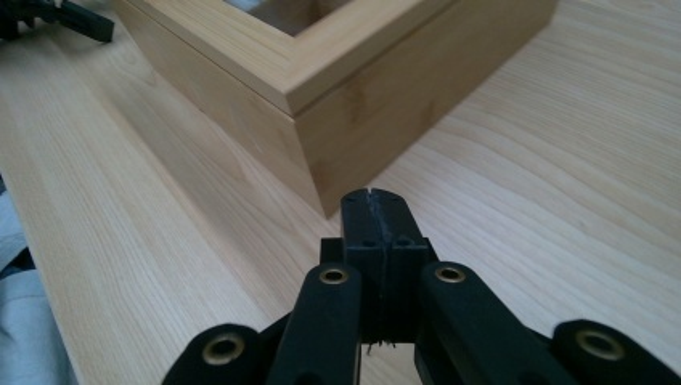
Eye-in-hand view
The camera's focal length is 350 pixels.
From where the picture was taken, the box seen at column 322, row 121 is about 6 inches away.
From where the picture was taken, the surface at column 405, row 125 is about 8 inches away.
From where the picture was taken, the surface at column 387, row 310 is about 3 inches away.
